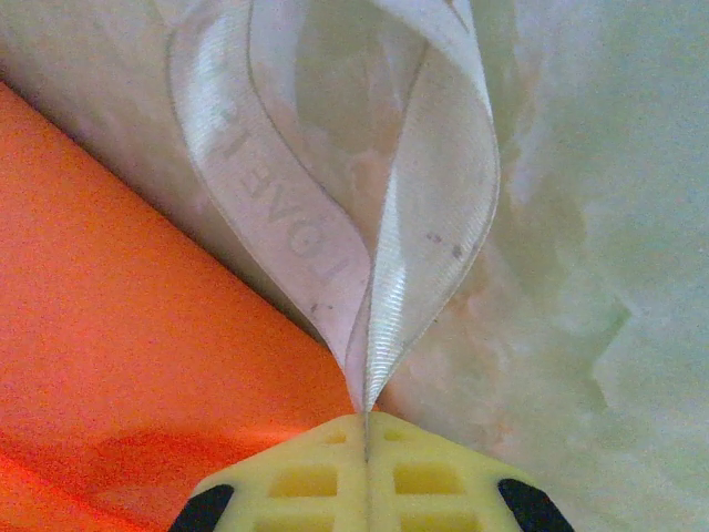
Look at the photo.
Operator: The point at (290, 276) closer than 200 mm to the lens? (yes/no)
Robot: Yes
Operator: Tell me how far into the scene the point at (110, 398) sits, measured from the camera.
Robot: 10.2 cm
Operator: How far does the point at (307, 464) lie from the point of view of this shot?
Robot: 7.1 cm
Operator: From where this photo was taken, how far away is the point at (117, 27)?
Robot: 11.8 cm
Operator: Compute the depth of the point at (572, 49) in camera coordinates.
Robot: 6.0 cm
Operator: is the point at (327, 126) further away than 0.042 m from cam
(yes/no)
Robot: Yes
